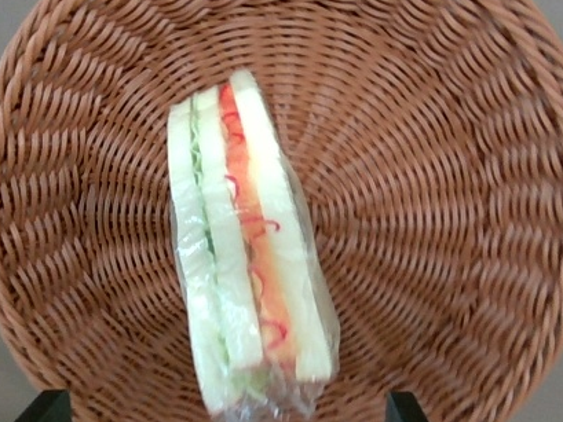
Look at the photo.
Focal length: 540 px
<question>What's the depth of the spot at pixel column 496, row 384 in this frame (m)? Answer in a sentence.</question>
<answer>The distance between the lens and the spot at pixel column 496, row 384 is 0.262m.</answer>
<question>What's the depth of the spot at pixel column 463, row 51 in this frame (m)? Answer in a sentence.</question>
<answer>The distance between the lens and the spot at pixel column 463, row 51 is 0.255m.</answer>
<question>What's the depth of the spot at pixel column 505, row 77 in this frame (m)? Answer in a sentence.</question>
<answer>The distance between the lens and the spot at pixel column 505, row 77 is 0.247m.</answer>
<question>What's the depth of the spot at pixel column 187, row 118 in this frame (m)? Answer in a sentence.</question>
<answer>The distance between the lens and the spot at pixel column 187, row 118 is 0.237m.</answer>
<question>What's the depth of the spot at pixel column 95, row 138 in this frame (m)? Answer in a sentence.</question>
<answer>The distance between the lens and the spot at pixel column 95, row 138 is 0.284m.</answer>
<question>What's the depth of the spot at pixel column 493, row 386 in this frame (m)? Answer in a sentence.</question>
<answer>The distance between the lens and the spot at pixel column 493, row 386 is 0.262m.</answer>
